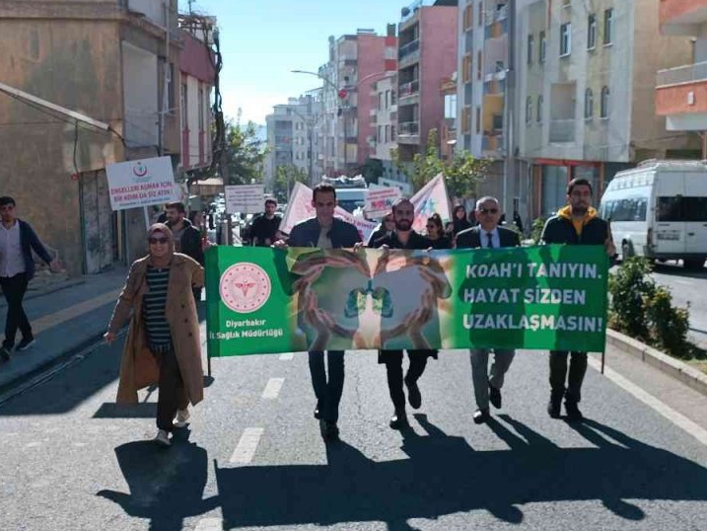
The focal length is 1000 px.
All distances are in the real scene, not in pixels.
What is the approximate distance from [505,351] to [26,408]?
14.4 ft

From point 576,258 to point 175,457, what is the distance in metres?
3.45

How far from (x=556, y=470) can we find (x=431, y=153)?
1953 inches

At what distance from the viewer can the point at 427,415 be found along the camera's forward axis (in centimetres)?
850

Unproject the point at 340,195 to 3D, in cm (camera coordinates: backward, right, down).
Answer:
(-4236, -53, -294)

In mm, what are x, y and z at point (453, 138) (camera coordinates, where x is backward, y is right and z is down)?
(-62194, 6213, -7894)

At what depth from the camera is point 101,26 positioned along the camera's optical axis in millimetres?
23749

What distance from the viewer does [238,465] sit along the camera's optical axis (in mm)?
7074

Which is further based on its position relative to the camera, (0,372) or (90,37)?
(90,37)

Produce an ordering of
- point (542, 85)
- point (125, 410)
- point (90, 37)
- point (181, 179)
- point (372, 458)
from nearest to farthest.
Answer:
point (372, 458), point (125, 410), point (90, 37), point (181, 179), point (542, 85)

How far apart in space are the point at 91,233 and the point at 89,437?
57.9ft

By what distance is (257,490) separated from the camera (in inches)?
256

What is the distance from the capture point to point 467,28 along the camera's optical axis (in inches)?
2269

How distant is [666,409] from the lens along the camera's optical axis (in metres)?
8.62

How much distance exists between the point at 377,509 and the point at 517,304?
2.45 m

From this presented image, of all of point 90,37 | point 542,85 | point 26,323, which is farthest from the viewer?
point 542,85

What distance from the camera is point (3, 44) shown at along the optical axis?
931 inches

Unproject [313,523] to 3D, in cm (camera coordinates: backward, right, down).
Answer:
(-587, -24, 151)

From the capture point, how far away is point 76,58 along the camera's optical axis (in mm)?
23816

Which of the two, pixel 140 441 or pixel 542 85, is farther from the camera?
pixel 542 85

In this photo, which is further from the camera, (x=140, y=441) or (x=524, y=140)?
(x=524, y=140)

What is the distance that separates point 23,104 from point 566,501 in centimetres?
2012

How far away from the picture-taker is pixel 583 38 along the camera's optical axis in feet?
133
